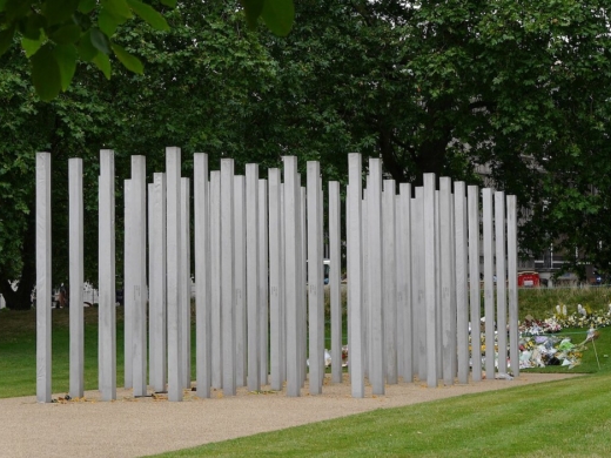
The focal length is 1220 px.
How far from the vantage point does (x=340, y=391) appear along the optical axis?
61.0 ft

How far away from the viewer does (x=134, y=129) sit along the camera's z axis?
3132cm

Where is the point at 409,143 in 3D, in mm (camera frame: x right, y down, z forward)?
(3172, -2599, 37278)

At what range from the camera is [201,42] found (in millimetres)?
30971

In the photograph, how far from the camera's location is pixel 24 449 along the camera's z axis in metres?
11.8

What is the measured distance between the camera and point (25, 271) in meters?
37.9

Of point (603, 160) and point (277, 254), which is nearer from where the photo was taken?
point (277, 254)

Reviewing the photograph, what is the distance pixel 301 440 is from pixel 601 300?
77.6 ft

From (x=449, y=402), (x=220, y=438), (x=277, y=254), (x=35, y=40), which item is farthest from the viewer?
(x=277, y=254)

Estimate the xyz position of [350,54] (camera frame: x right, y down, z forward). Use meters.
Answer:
(1.25, -4.82, 33.78)

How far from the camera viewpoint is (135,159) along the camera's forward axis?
17.5 metres

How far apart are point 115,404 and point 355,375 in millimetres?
3364

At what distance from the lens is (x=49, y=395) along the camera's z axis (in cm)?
1699

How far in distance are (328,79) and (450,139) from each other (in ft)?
15.0

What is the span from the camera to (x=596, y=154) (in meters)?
33.1

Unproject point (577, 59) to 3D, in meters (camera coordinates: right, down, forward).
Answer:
(7.05, -4.40, 31.68)

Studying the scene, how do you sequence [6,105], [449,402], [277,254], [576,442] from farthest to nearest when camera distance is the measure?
[6,105]
[277,254]
[449,402]
[576,442]

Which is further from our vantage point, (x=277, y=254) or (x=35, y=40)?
(x=277, y=254)

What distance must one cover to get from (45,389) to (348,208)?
496cm

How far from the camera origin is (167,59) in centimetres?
3003

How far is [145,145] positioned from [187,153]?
4.03ft

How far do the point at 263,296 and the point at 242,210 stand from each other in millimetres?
1405

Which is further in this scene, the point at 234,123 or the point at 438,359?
the point at 234,123
